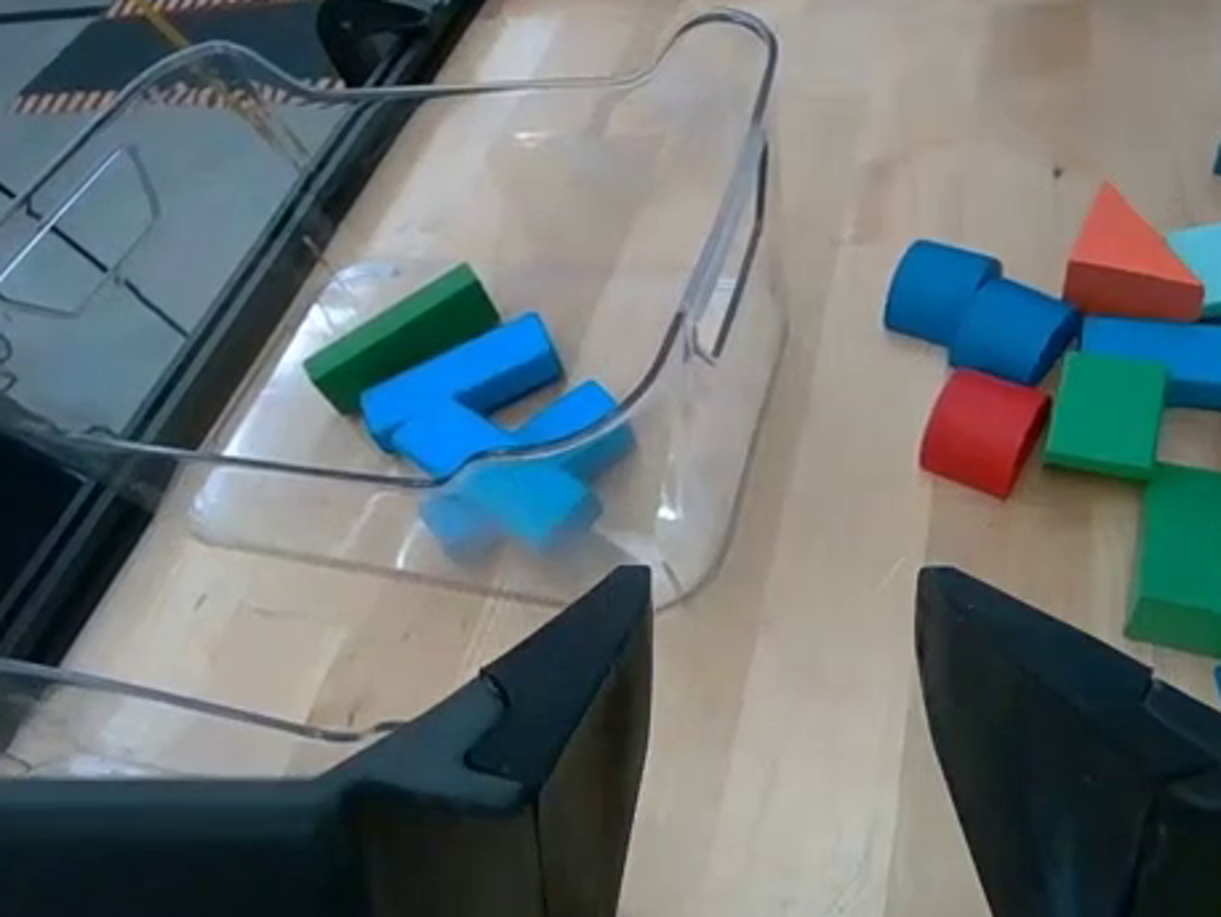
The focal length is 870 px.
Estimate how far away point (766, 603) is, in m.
0.26
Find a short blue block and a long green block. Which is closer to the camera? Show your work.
Short blue block: pixel (1014, 331), depth ≈ 27.7 cm
Long green block: pixel (1198, 598), depth ≈ 21.6 cm
Comparison: 21.6 < 27.7
Closer to the camera: long green block
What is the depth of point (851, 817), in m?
0.22
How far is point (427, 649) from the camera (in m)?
0.28
